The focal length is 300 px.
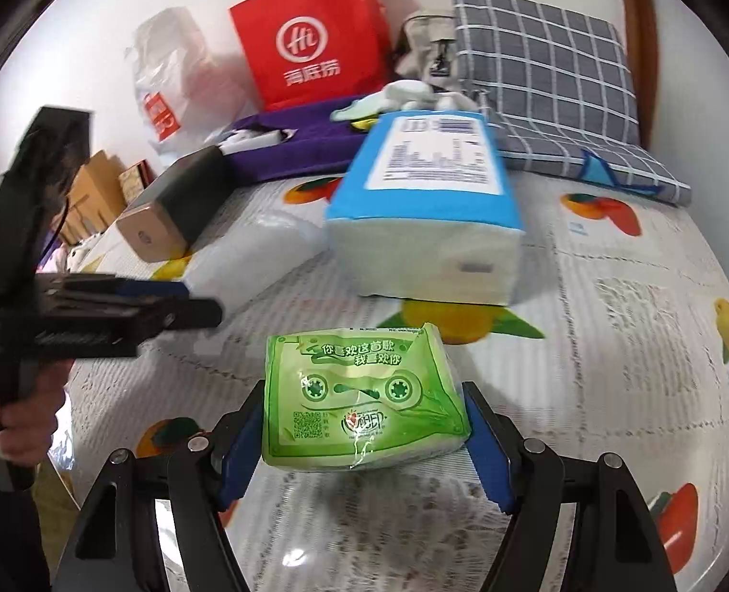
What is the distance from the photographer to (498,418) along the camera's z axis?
0.083m

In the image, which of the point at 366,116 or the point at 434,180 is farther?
the point at 366,116

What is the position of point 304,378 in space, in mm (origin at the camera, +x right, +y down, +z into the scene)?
(-22, 30, 103)

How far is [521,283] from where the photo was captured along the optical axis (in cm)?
15.2

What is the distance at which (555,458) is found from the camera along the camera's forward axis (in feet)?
0.198

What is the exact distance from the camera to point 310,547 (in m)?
0.086

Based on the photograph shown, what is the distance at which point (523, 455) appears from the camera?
6.6 centimetres

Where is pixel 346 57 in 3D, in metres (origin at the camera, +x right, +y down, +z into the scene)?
(-0.028, -0.367, 0.343)

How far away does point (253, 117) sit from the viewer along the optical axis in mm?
422

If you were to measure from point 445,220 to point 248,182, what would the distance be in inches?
10.57

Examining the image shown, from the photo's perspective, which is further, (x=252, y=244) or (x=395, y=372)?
(x=252, y=244)

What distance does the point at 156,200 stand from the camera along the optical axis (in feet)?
0.659

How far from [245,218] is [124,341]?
191 mm

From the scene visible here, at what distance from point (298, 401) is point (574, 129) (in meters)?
0.424

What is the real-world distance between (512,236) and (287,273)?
13.9 cm

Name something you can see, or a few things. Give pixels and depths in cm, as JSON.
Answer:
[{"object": "green tissue pack", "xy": [360, 404], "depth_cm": 9.6}]

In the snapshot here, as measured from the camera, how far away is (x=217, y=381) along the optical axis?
0.479 feet

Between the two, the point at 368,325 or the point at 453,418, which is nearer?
the point at 453,418
